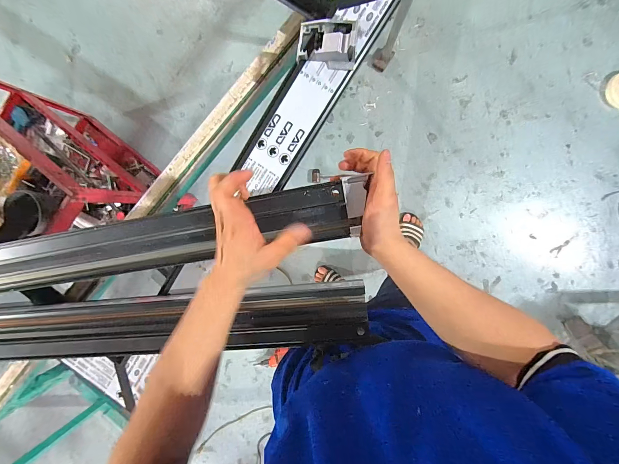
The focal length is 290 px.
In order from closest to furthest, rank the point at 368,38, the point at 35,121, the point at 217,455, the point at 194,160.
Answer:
the point at 368,38
the point at 194,160
the point at 35,121
the point at 217,455

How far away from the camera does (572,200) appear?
1.326m

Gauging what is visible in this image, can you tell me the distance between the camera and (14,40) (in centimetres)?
140.8

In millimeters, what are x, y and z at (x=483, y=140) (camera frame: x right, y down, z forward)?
(782, -410, 1314)

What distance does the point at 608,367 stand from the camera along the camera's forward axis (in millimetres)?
1232

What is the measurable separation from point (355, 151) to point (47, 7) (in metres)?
1.927

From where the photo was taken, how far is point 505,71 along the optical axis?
4.268 feet

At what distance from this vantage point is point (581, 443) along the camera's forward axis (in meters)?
0.209

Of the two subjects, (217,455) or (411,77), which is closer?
(411,77)

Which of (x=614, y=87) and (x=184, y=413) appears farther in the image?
(x=614, y=87)

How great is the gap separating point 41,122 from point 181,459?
4.264ft

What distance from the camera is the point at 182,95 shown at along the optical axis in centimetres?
141.5

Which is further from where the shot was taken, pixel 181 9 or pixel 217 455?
pixel 217 455

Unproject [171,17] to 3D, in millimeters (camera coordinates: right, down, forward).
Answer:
(-650, -1013, 1376)

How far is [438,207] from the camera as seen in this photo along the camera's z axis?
1327mm

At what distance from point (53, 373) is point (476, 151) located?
66.48 inches

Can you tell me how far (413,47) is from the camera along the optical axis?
4.300 ft

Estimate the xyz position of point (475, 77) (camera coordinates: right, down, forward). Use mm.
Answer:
(741, -689, 1306)

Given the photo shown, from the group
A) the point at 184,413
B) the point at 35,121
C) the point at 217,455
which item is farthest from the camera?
the point at 217,455

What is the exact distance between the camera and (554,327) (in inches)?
51.17

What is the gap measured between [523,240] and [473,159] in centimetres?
43.3

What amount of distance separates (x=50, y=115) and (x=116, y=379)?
990 millimetres

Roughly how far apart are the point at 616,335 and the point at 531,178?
80.9 cm
